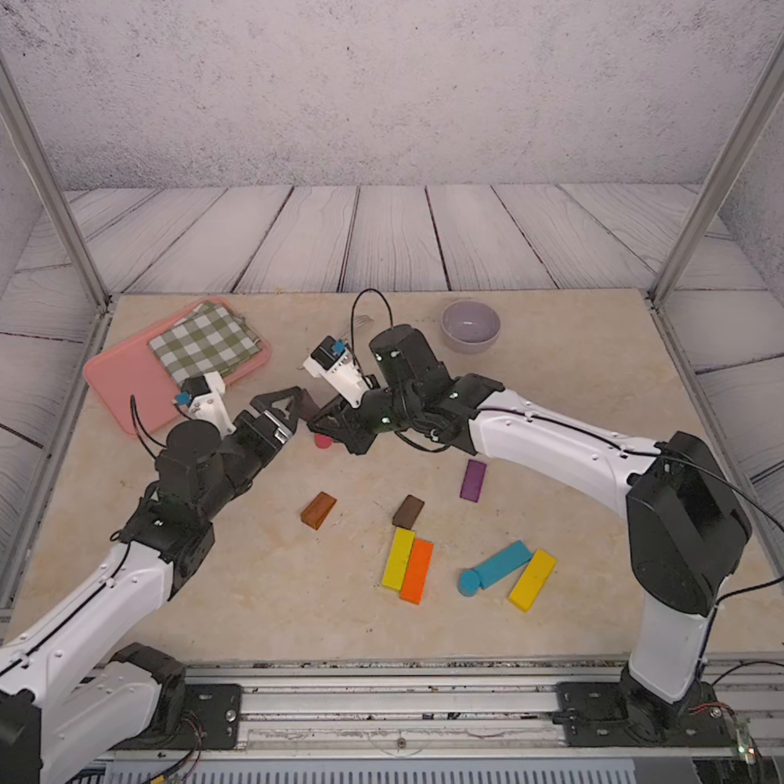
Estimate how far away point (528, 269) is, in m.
1.231
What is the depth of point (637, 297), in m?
1.239
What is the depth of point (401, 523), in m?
0.907
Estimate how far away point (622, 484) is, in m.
0.498
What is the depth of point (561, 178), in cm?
107.4
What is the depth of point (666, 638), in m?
0.576
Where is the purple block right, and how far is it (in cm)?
(475, 473), 95.9 cm
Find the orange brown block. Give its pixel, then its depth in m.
(316, 514), 0.911 m
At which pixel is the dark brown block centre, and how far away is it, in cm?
(410, 507), 92.9 cm
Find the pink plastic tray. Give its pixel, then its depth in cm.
(131, 377), 113.5 cm
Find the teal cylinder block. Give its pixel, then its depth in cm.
(518, 554), 88.6 cm
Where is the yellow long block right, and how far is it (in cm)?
(531, 580), 85.0 cm
